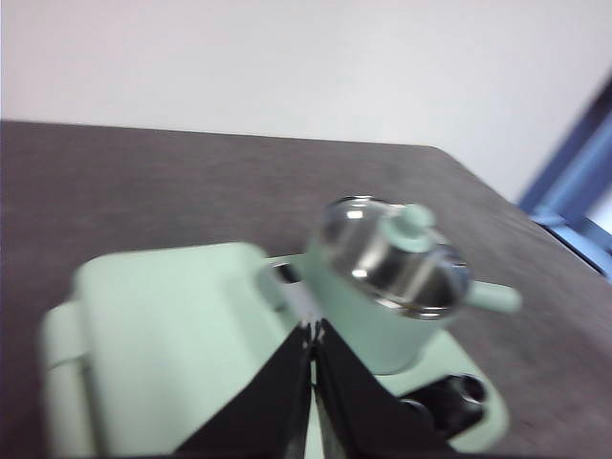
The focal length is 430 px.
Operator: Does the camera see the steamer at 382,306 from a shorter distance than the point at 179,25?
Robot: Yes
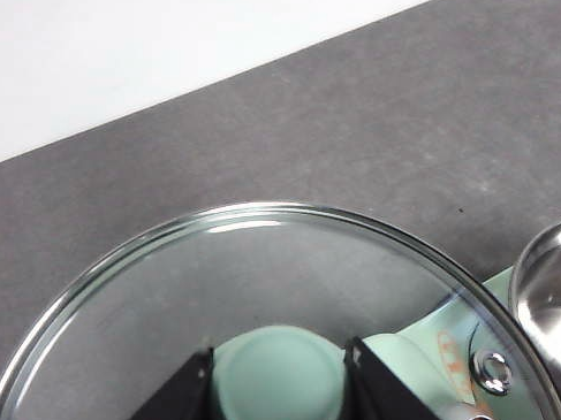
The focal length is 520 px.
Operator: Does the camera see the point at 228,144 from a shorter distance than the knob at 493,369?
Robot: No
